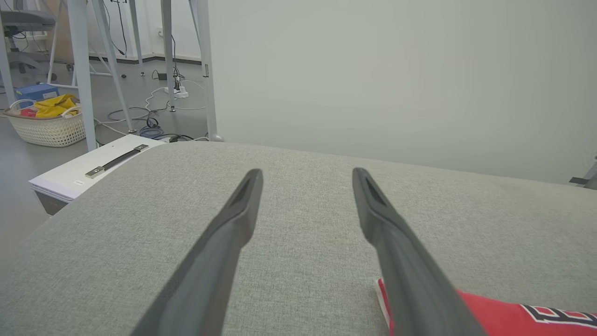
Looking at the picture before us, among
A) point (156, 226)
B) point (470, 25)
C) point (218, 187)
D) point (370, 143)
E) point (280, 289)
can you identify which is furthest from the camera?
point (370, 143)

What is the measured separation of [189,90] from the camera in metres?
1.963

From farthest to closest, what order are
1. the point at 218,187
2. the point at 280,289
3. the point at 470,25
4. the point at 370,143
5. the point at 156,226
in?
the point at 370,143 > the point at 470,25 > the point at 218,187 > the point at 156,226 > the point at 280,289

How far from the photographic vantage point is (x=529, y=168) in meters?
0.662

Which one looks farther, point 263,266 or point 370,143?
point 370,143

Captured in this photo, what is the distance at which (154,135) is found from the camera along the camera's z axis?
1204 mm

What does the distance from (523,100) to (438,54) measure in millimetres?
269

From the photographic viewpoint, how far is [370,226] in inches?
3.20

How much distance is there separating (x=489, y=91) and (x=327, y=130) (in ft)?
1.403

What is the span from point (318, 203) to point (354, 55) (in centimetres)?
42.0

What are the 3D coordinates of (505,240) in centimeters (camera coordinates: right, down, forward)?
(26.8, 10.5, 28.3)

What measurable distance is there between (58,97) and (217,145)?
1.188 m

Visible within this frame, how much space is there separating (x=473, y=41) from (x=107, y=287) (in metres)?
0.774

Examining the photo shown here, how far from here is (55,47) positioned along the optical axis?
5.642ft

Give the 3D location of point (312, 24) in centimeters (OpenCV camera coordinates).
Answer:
(3.3, -32.5, 53.9)

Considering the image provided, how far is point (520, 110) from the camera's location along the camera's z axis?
1.901ft

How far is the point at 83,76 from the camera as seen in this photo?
80.3 cm

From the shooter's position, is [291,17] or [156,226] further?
[291,17]

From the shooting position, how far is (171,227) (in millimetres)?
260

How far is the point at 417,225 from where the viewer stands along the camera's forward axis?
0.961 feet

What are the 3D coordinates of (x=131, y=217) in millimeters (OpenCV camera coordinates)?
(-204, 71, 271)

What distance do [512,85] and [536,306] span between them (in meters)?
0.572
